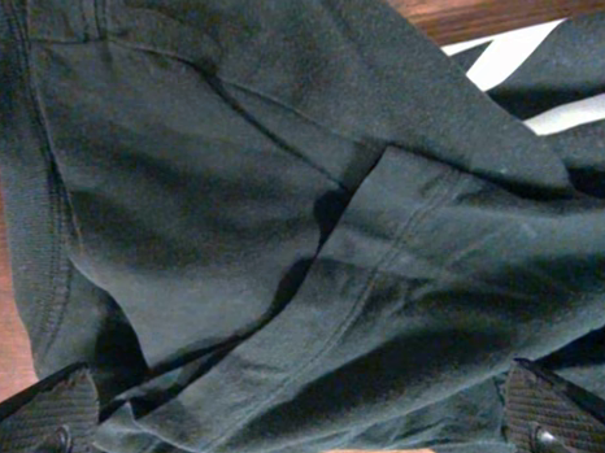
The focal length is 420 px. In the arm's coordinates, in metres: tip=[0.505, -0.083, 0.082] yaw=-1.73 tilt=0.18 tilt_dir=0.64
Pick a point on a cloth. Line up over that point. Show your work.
Cloth: at (309, 235)
Where the gripper would land: (319, 291)
Gap right in the picture: about -0.005 m
Gap up in the picture: about 0.015 m
Picture right, in the arm's axes = (cos(yaw), sin(yaw)) = (cos(-1.73), sin(-1.73)) = (-0.159, -0.987)
Picture up, in the arm's axes = (-sin(yaw), cos(yaw)) = (0.987, -0.159)
Move = gap right * picture right + gap up * picture up = -0.005 * (-0.159, -0.987) + 0.015 * (0.987, -0.159) = (0.016, 0.003) m
Goal = tip + move = (0.505, -0.083) + (0.016, 0.003) = (0.521, -0.080) m
Length of the move = sqrt(0.016^2 + 0.003^2) = 0.016 m
Lined up before moving (within 0.02 m)? 0.016 < 0.02, so yes
